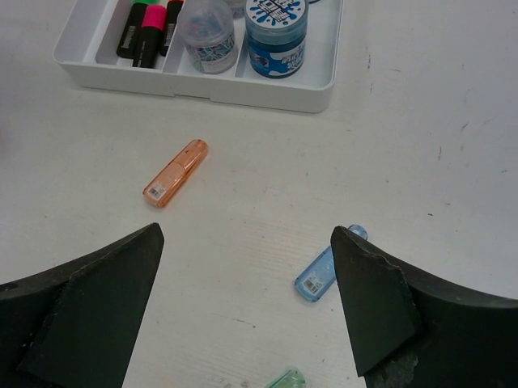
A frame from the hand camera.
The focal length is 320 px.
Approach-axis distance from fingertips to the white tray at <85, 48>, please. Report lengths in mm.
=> 314 mm.
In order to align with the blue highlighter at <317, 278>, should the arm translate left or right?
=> Right.
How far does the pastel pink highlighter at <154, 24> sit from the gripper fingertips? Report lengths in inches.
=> 13.5 in.
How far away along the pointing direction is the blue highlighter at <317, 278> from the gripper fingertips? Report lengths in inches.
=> 1.7 in.
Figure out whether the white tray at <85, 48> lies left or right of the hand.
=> Left.
